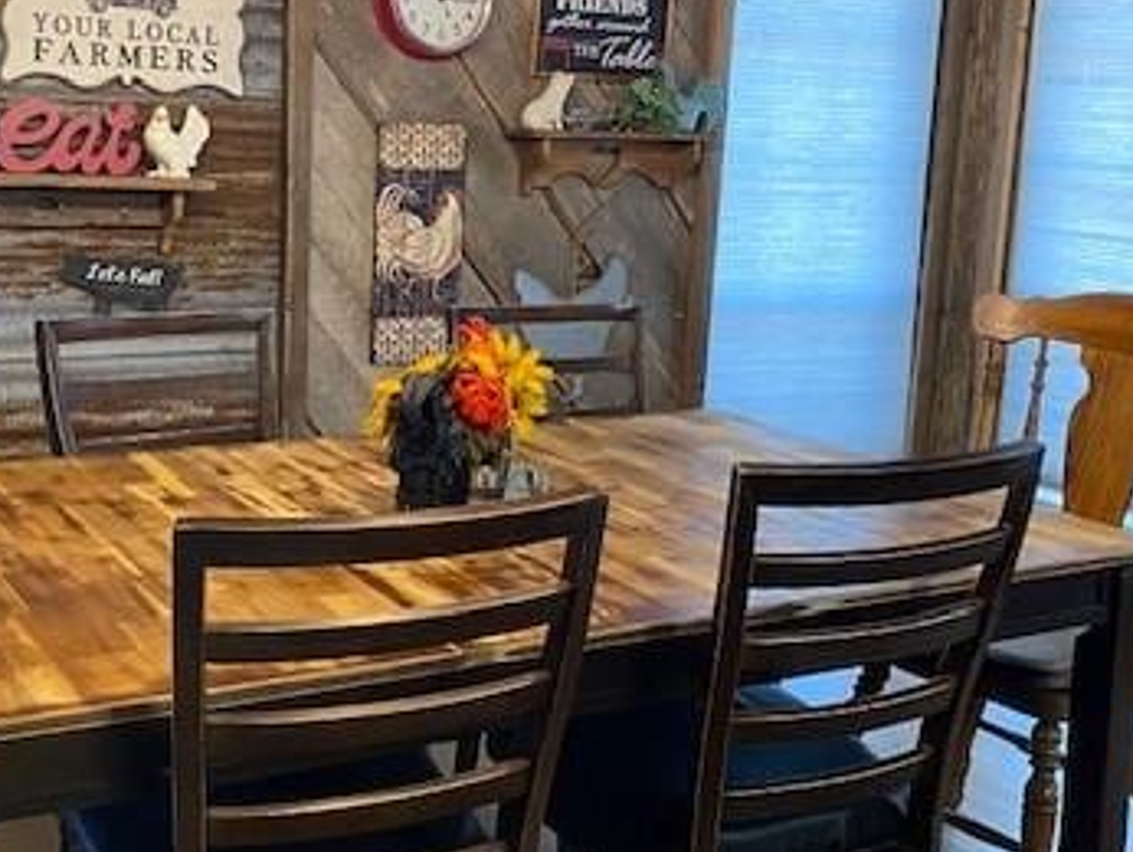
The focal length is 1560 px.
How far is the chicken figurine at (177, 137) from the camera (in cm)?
351.0
